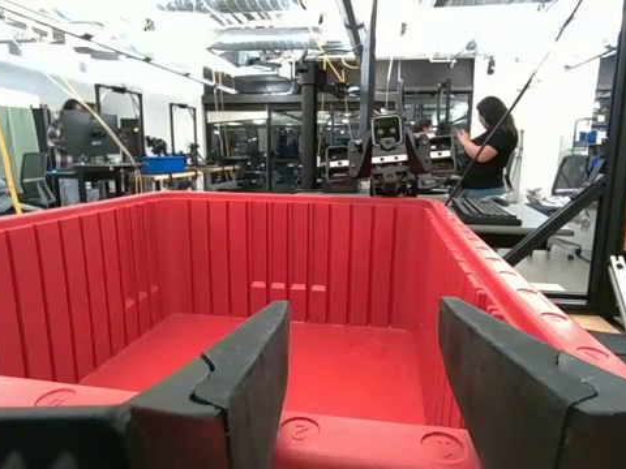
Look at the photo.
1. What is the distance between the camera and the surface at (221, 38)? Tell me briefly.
The surface at (221, 38) sits about 5.70 metres away.
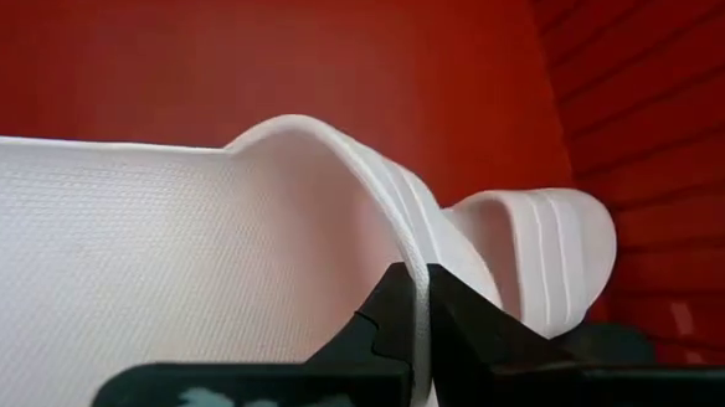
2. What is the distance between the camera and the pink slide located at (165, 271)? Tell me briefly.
The pink slide located at (165, 271) sits about 0.15 metres away.
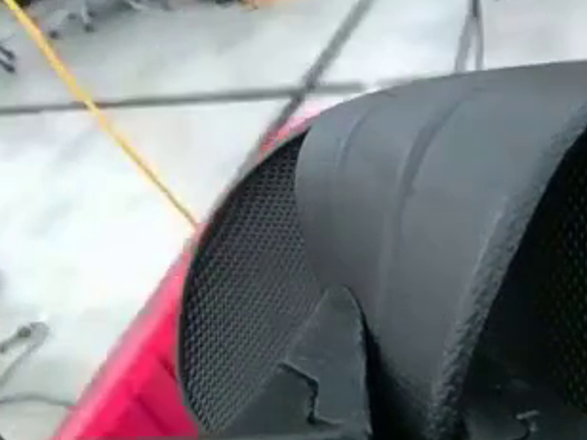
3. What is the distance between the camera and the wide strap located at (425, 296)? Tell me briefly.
The wide strap located at (425, 296) sits about 0.08 metres away.
